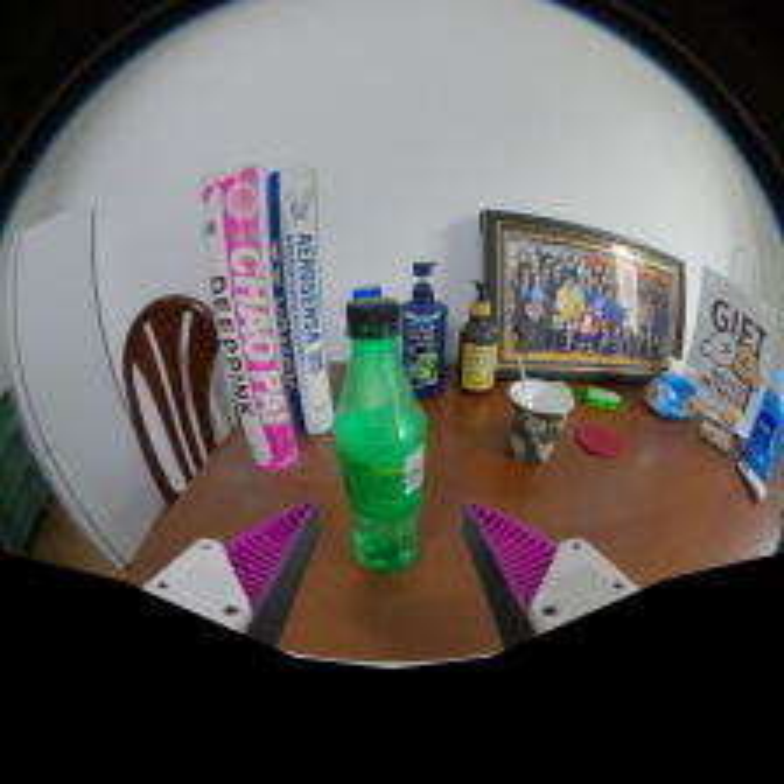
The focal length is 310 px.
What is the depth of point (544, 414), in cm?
34.3
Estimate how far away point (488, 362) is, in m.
0.53
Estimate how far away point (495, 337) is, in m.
0.52
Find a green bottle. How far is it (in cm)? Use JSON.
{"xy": [379, 425], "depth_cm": 18.0}
